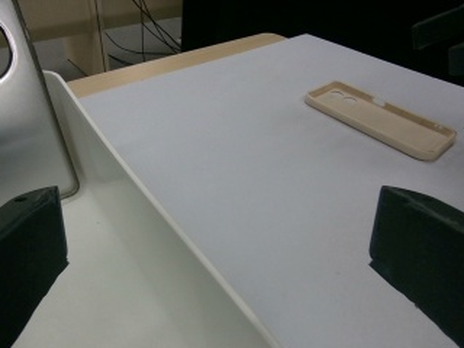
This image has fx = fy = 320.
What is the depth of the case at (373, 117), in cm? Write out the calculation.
Physical size: about 16.9 cm
Edge pixels: (311, 91), (445, 148)
Apparent size = sqrt((445 - 311)^2 + (148 - 91)^2) = 146 px
Distance from the camera = focal length * physical size / apparent size = 320 * 16.9 / 146 = 37.0 cm
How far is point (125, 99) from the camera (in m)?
0.419
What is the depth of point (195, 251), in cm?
13.3
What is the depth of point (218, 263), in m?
0.238
